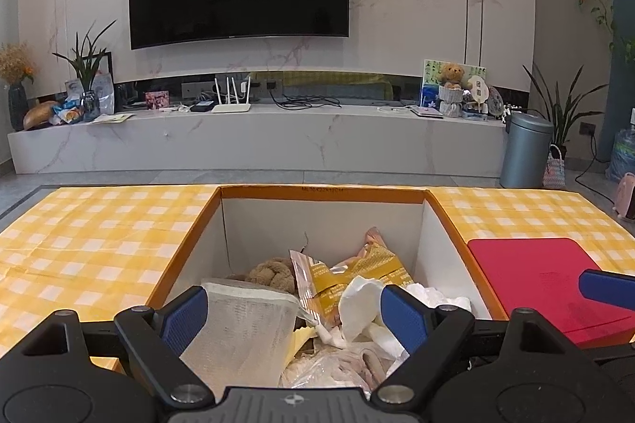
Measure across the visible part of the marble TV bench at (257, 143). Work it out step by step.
Physical span ≈ 29.7 cm
Endpoints: (257, 110), (257, 170)
Span in pixels = 170 − 110 = 60 px
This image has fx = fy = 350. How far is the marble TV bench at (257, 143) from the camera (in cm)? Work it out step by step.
Distance = focal length × physical span ÷ span in pixels = 350 × 29.7 ÷ 60 = 173.2 cm
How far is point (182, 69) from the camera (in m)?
1.781
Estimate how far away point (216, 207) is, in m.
0.326
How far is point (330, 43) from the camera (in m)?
1.685
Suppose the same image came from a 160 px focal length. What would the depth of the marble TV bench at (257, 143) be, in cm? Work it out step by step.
Distance = focal length × physical span ÷ span in pixels = 160 × 29.7 ÷ 60 = 79.2 cm
